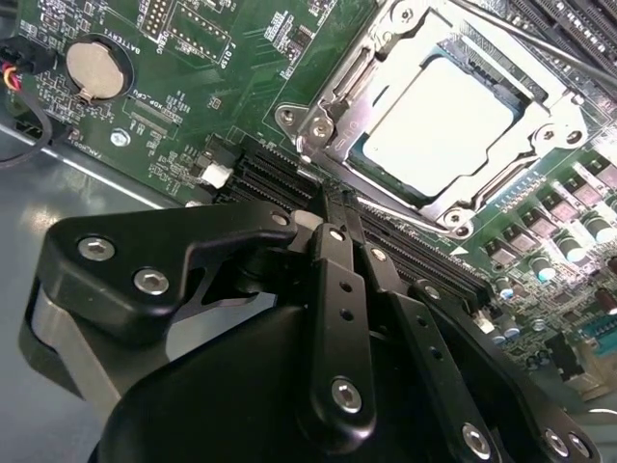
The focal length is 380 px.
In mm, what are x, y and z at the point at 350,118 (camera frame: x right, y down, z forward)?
(16, -40, 138)

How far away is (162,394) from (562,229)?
0.586ft

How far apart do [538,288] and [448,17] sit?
142 millimetres

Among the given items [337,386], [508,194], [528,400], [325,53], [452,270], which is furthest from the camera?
[452,270]

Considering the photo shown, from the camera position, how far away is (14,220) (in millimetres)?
144

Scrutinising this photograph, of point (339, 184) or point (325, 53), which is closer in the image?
point (325, 53)

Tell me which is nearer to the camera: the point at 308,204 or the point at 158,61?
the point at 158,61

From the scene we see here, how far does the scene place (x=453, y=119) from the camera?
0.135 metres

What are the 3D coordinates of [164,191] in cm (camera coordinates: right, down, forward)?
(-6.4, -1.7, 17.1)

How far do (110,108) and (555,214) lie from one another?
0.185 metres

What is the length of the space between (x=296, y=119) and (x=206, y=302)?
79 millimetres

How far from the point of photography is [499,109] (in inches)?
5.19

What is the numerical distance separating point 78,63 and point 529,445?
171 mm

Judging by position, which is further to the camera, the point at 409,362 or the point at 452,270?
the point at 452,270

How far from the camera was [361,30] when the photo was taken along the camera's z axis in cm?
12.6

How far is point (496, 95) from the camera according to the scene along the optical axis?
13.1 cm

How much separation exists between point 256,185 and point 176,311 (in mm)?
96

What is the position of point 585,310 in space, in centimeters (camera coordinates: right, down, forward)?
(14.8, 4.3, 20.0)

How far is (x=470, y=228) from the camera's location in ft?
0.562

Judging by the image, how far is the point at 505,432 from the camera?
8.4cm

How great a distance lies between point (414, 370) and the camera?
79mm

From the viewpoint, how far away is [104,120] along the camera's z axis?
5.97 inches

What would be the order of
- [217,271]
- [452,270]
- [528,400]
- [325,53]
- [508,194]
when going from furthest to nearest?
1. [452,270]
2. [508,194]
3. [325,53]
4. [217,271]
5. [528,400]
